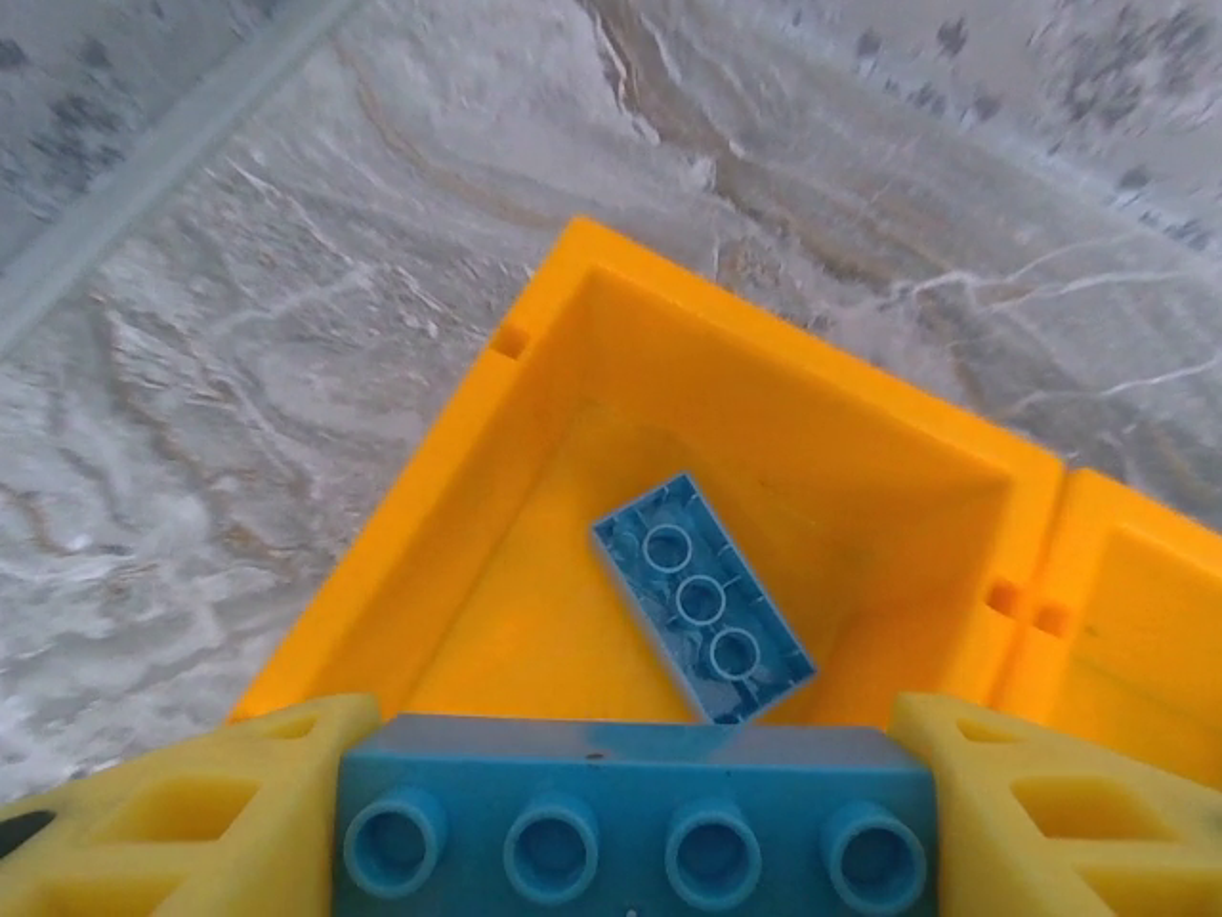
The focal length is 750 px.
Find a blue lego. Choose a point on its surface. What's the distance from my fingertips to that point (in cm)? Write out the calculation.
Where the fingertips would meet: pixel (630, 741), depth ≈ 9.3 cm
Blue lego: pixel (468, 816), depth ≈ 6.8 cm
Forward = object depth − fingertip depth = 6.8 − 9.3 = -2.5 cm
Right of the fingertips ≈ -1.5 cm
Down from the fingertips ≈ -0.3 cm
Straight-line distance = √(forward² + right² + down²) = √((-2.5)² + (-1.5)² + (-0.3)²) = 2.9 cm
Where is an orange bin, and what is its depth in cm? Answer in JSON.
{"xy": [884, 511], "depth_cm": 19.2}
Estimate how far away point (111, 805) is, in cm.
6.7
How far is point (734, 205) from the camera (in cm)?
26.6
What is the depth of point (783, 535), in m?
0.22
